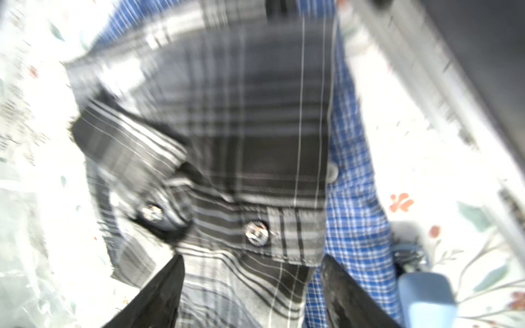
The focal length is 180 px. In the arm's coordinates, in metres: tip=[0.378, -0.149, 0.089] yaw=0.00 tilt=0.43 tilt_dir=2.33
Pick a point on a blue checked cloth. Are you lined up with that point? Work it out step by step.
Blue checked cloth: pixel (358, 227)
Where the gripper would land: (269, 238)
Offset right in the image ~ 0.060 m
Offset up in the image ~ -0.004 m
Image right, in the arm's axes = (cos(yaw), sin(yaw)) = (cos(0.00), sin(0.00)) = (1.000, 0.000)
Image up, in the arm's axes = (-sin(yaw), cos(yaw)) = (0.000, 1.000)
Move = offset right * image right + offset up * image up = 0.060 * (1.000, 0.000) + (-0.004) * (0.000, 1.000) = (0.060, -0.004) m
New position = tip + move = (0.378, -0.149) + (0.060, -0.004) = (0.438, -0.153) m
Length of the move = sqrt(0.060**2 + (-0.004)**2) = 0.060 m
Lined up (within 0.02 m)? 0.060 >= 0.02, so no
